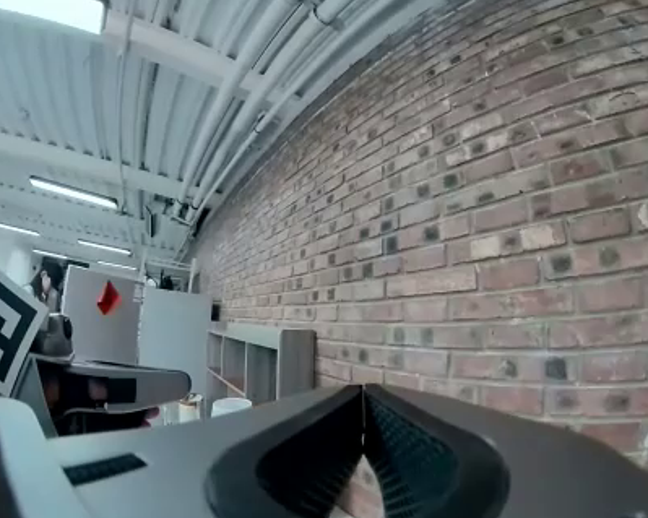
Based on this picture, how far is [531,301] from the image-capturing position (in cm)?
33.4

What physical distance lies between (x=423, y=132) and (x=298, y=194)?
0.655 meters

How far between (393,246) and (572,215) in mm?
407

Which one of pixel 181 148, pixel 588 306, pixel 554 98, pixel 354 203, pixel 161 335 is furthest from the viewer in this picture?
pixel 181 148

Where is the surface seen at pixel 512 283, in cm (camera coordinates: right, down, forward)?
(34.2, 4.3, 36.9)

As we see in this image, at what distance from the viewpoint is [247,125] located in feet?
4.849

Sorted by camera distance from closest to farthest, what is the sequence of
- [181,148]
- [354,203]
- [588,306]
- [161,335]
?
[588,306], [354,203], [161,335], [181,148]

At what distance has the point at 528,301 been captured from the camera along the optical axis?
339 millimetres

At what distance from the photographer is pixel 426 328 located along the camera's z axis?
19.52 inches

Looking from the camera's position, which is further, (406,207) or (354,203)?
(354,203)

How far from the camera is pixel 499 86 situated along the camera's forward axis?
0.439 m

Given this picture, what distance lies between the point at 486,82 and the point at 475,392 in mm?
734

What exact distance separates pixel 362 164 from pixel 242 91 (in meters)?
1.153

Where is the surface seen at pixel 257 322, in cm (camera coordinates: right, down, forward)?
(-34.0, 31.7, 122.0)

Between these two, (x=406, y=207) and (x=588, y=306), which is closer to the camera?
(x=588, y=306)

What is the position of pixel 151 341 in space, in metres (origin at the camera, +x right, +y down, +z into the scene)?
(-1.147, 0.526, 1.443)

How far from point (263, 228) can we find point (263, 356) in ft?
2.358

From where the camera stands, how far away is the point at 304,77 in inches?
42.97

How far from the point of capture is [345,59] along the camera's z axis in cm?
102.9

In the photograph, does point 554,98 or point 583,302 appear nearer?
point 583,302

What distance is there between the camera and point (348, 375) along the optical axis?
656 millimetres

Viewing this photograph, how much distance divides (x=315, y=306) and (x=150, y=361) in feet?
4.427

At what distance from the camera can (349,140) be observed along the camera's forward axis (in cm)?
88.8
